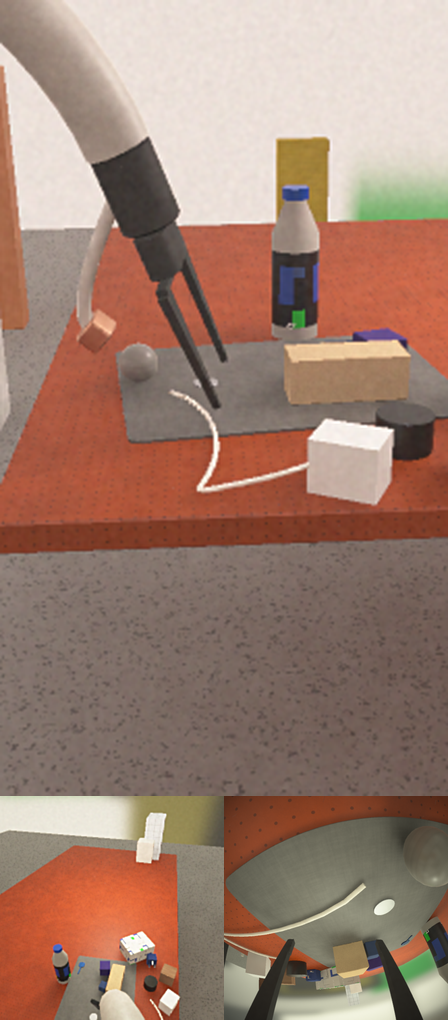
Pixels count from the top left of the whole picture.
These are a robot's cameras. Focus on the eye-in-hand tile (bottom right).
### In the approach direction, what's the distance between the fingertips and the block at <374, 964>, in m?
0.048 m

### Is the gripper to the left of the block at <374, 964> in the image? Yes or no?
yes

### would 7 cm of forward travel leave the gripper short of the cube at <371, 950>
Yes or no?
no

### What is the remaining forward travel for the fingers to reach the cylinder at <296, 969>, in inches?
1.5 in

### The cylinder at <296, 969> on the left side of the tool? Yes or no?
yes

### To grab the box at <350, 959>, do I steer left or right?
right

